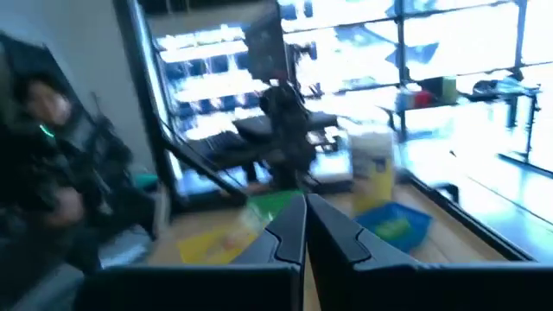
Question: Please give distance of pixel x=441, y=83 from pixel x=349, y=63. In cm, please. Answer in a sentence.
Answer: The estimated distance from pixel x=349, y=63 to pixel x=441, y=83 is 138.6 cm.

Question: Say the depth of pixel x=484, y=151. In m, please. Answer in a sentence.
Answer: Along the camera's viewing axis, pixel x=484, y=151 is 3.197 m out.

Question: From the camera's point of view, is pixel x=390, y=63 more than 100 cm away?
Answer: Yes.

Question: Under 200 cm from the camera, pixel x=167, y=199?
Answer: Yes.

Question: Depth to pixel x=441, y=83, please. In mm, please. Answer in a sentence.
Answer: The distance between the lens and pixel x=441, y=83 is 2327 mm.

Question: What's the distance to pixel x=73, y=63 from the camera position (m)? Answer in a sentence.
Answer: Pixel x=73, y=63 lies at roughly 2.923 m from the camera.

